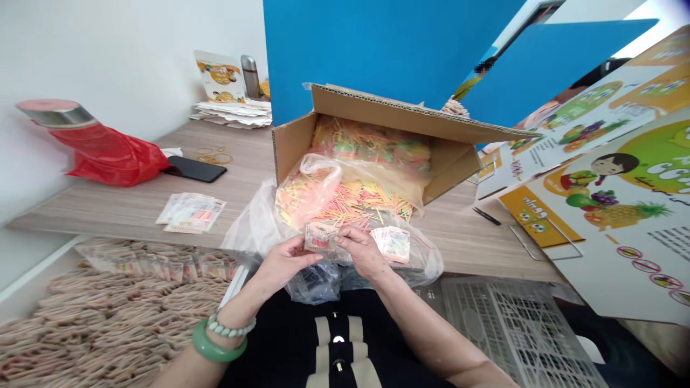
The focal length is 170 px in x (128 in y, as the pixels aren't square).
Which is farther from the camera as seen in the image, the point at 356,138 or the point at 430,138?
the point at 430,138

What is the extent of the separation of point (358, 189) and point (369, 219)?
0.384 ft

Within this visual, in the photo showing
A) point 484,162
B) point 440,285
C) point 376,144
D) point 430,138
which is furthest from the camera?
point 440,285

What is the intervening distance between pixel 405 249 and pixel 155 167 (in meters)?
0.668

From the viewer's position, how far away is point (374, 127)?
50.4cm

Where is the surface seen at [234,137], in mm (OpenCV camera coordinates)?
(-388, -272, 616)

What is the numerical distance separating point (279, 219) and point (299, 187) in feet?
0.383

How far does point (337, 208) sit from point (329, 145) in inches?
9.17

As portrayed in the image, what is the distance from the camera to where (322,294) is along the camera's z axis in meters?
0.366

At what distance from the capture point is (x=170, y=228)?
0.348m

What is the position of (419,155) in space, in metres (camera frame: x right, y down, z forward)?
(0.260, -0.165, 0.549)

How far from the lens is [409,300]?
0.873 ft

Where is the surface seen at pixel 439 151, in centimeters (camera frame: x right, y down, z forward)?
(31.3, -17.7, 52.9)

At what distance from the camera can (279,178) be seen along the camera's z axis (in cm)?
38.6

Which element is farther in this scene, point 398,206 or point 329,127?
point 398,206

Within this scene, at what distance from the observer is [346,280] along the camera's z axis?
458 mm

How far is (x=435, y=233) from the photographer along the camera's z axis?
0.503 meters

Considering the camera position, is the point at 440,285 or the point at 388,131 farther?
the point at 440,285

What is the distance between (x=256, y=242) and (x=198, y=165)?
1.201 ft

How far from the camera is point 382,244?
0.424m

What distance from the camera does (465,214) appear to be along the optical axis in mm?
600

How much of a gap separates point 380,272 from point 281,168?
0.323 meters

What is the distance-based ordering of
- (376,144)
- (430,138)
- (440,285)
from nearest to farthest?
1. (376,144)
2. (430,138)
3. (440,285)
